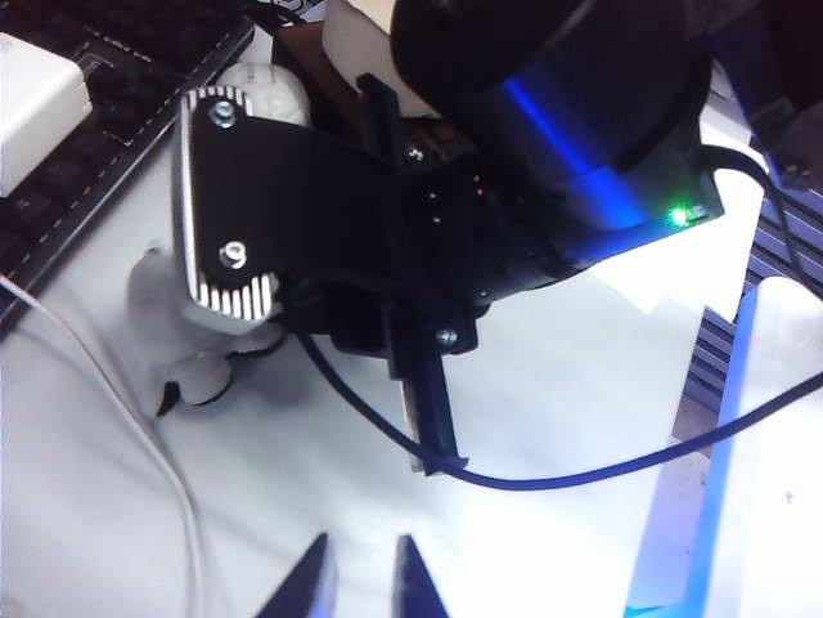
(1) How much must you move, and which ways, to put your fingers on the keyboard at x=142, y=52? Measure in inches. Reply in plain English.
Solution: It's 6.3 inches left, 1.8 inches up and 12.4 inches forward.
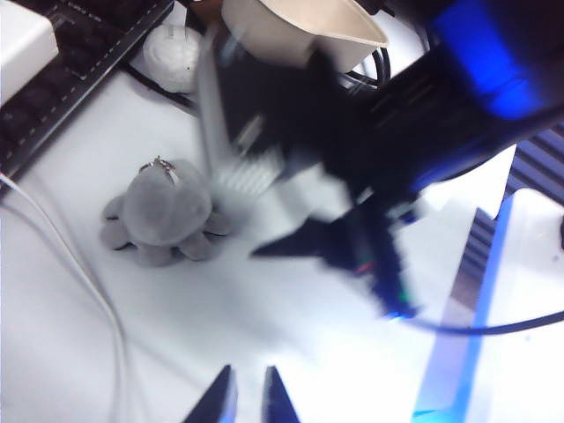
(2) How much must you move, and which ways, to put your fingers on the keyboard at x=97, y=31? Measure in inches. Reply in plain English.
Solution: It's 6.0 inches left, 1.9 inches up and 11.7 inches forward.
